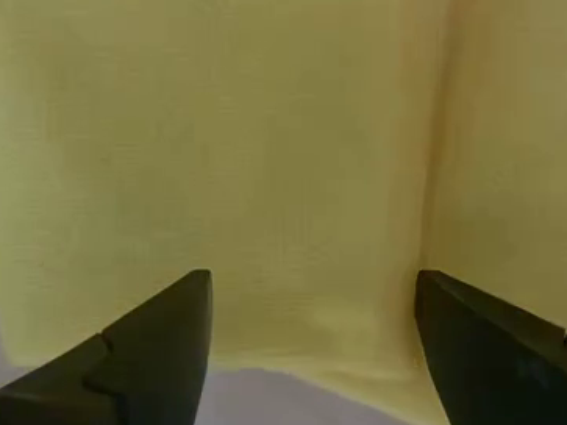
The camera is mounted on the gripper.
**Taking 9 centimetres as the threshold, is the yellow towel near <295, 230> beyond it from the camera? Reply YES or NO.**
YES

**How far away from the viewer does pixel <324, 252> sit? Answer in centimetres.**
12.5

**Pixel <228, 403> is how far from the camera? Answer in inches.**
6.1

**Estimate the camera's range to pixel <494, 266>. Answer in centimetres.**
12.0

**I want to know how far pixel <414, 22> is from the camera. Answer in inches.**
3.9

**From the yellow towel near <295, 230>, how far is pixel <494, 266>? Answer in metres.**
0.047

